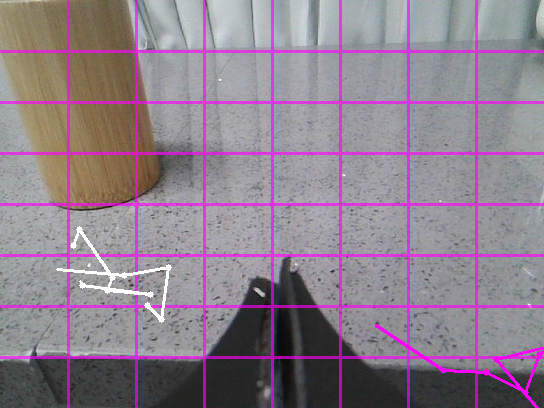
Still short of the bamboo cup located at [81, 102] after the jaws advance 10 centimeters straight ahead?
yes
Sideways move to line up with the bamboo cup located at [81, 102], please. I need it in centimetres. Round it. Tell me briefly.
Maybe 12 centimeters left.
